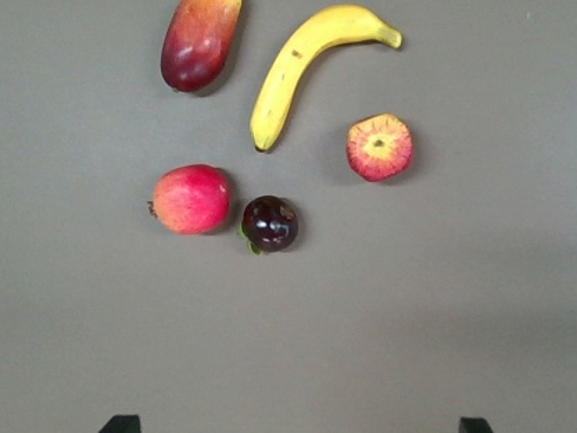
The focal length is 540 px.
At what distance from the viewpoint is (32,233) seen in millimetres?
655

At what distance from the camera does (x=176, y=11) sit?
56.9cm

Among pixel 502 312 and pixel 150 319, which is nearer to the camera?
pixel 502 312

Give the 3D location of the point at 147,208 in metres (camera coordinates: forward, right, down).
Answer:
(0.632, -0.160, -0.008)

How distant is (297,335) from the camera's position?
0.613 m

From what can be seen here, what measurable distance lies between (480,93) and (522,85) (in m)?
0.045

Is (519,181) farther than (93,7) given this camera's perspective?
No

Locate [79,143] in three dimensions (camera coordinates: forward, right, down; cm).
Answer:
(64.0, -23.8, -8.2)

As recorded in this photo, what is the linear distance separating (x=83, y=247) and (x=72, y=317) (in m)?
0.085

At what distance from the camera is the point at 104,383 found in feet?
2.142

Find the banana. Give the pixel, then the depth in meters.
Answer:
[303,61], 0.563 meters

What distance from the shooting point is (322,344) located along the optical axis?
60.9cm

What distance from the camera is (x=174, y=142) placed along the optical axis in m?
0.623

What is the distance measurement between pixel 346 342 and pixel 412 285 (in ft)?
0.328

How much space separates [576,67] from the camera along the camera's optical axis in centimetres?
55.1

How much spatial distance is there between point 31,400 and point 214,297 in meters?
0.266

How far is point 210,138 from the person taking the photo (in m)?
0.617

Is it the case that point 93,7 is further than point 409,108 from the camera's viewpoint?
Yes
